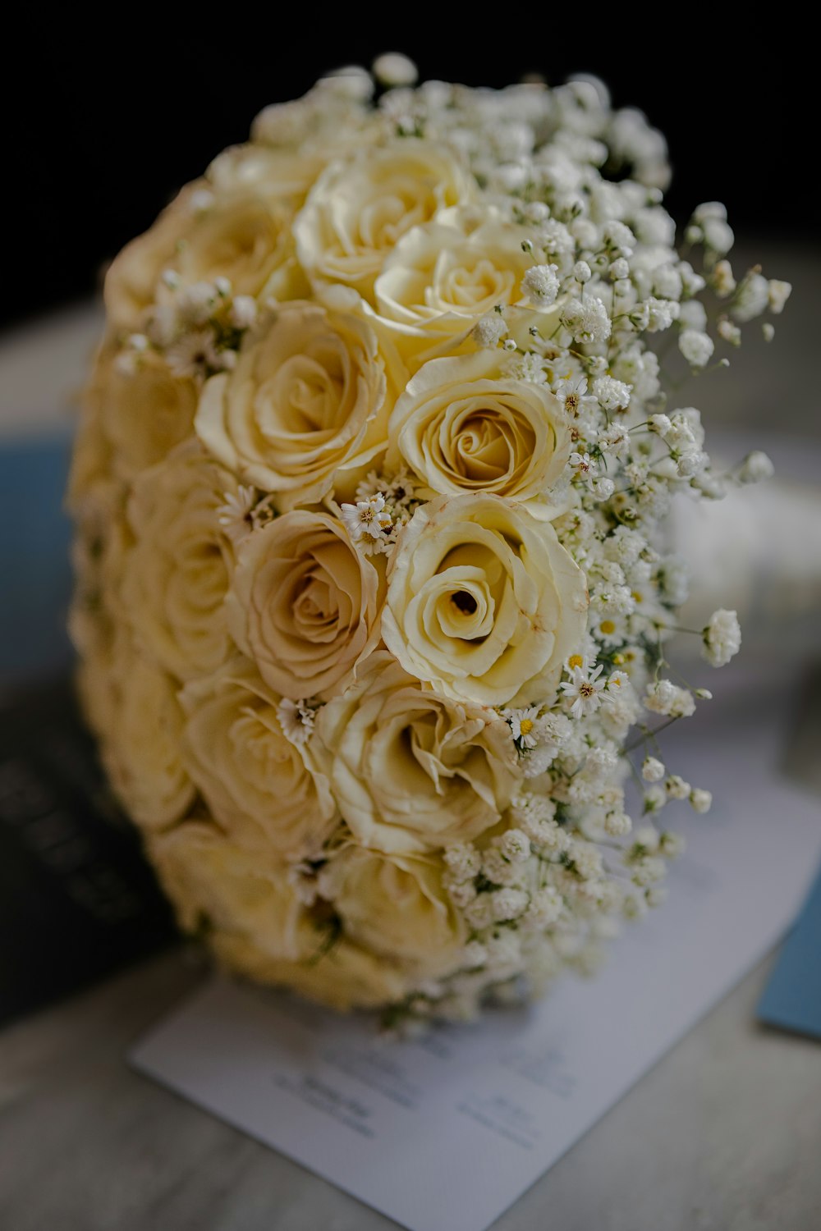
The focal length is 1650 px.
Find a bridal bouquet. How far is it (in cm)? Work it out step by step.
Position in the image: (401, 537)
Edges: (357, 1002), (446, 86)
Size in pixels = sqrt((446 - 357)^2 + (1002 - 86)^2) = 920 px
Actual size ≈ 23.0 cm
Distance = focal length * actual size / size in pixels = 1650 * 23.0 / 920 = 41.2 cm
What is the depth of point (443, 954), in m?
0.41
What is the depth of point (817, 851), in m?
0.52
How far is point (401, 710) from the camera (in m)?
0.39
